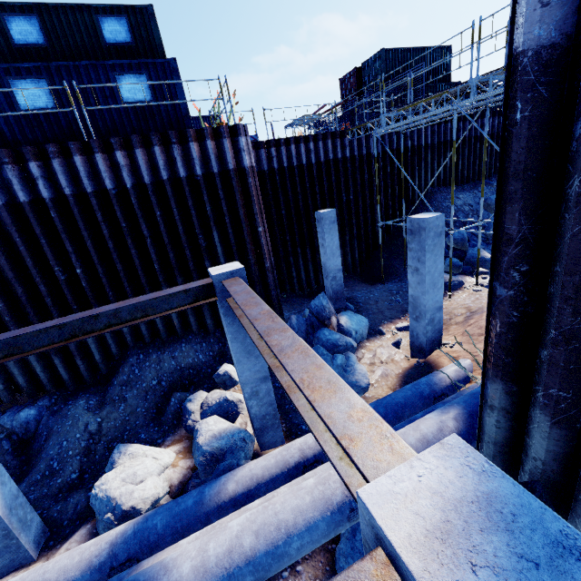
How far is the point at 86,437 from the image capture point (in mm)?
7520

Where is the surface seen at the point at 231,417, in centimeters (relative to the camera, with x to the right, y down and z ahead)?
(-148, 320, 735)

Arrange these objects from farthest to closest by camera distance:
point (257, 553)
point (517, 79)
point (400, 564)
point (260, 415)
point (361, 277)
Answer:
point (361, 277), point (260, 415), point (257, 553), point (517, 79), point (400, 564)

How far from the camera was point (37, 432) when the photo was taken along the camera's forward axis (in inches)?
312

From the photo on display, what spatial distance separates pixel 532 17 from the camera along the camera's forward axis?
2.15 metres

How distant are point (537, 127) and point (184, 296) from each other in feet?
17.0

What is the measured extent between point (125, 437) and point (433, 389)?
311 inches

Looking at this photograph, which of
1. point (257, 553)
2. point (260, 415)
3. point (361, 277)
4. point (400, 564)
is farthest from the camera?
point (361, 277)

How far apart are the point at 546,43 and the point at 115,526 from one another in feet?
28.2

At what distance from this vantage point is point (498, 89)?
802 centimetres

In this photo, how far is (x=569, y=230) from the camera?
91.0 inches

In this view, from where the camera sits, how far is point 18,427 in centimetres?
797

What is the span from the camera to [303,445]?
5.64 m

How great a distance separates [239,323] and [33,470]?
6.84m

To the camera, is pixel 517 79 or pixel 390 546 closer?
pixel 390 546

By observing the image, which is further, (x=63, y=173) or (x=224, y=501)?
(x=63, y=173)

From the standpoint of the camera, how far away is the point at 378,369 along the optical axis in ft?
27.3

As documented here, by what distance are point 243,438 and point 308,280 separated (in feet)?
35.0

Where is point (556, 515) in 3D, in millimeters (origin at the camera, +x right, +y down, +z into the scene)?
(1010, 854, 1104)

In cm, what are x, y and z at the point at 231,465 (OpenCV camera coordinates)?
(-117, 345, 573)

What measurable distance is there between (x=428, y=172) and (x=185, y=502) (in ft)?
62.2

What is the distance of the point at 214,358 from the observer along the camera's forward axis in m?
9.95

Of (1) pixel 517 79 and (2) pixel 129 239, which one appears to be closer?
(1) pixel 517 79
